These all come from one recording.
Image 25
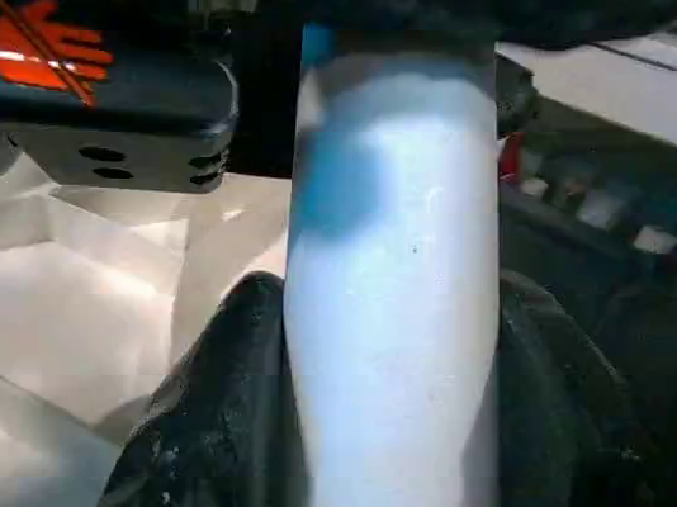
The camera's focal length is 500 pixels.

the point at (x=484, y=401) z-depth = 8.3 cm
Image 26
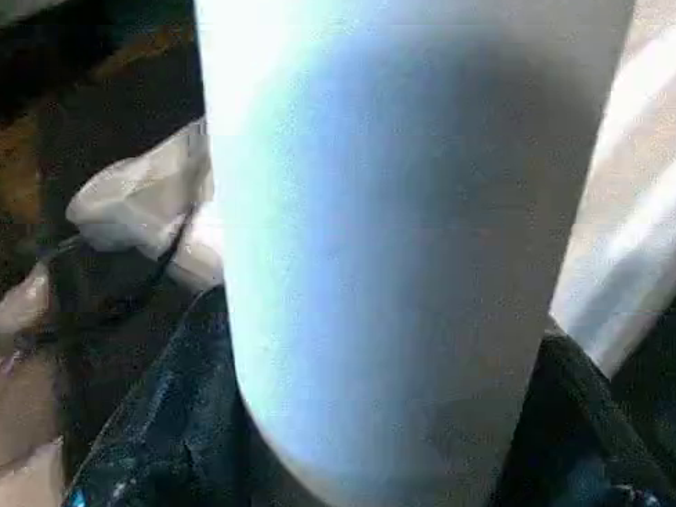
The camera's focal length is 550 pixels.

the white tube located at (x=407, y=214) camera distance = 4.9 cm
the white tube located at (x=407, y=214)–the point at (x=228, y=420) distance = 3.3 cm
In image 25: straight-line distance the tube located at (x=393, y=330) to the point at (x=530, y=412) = 2.4 cm
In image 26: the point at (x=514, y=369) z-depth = 6.2 cm
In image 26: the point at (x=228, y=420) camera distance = 6.3 cm
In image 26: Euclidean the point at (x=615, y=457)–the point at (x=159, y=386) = 5.1 cm
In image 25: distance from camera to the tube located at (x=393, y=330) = 8.2 cm
